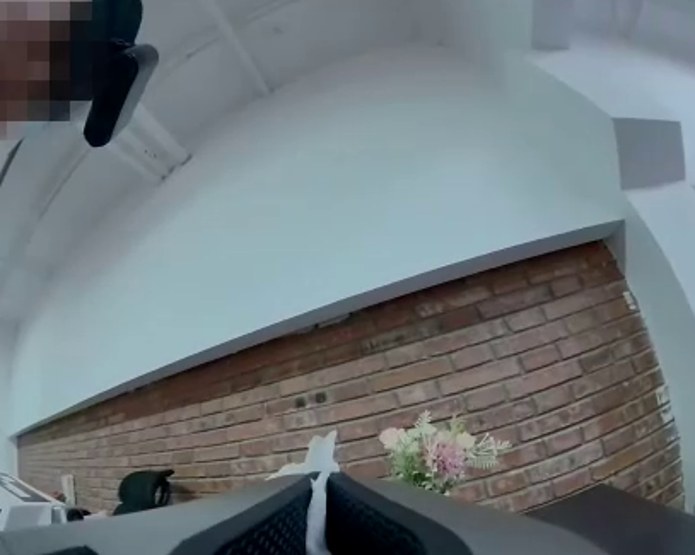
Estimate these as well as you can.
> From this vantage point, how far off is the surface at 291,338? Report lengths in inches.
roughly 32.9 in
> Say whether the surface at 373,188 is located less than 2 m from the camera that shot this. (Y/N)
Y
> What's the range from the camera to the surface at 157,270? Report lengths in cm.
roughly 105.1 cm
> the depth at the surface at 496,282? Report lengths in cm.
roughly 74.9 cm
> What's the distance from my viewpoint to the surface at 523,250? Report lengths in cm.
roughly 67.2 cm
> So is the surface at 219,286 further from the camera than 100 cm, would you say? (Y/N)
N
